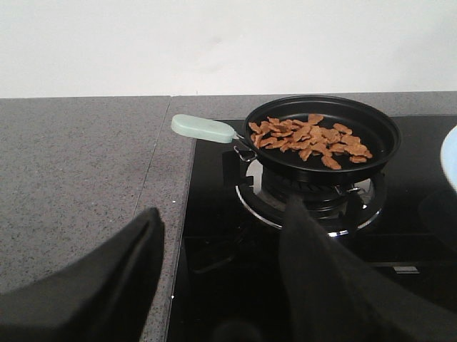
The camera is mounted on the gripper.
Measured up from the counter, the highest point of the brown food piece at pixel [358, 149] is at 81 mm.
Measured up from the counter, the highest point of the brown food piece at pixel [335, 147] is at 77 mm.
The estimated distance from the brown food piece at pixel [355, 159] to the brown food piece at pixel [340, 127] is 71 mm.
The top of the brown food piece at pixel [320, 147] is 79 mm above the counter.
